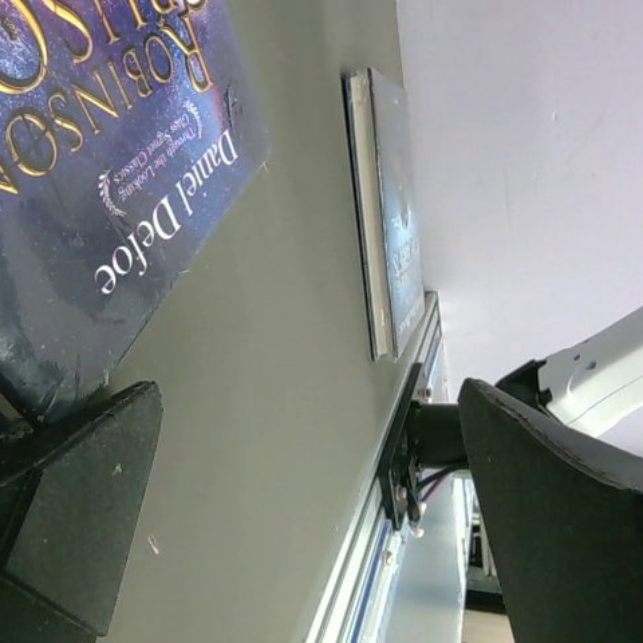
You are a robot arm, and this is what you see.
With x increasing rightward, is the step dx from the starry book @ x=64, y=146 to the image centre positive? Yes
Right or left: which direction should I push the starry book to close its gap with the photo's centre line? Right
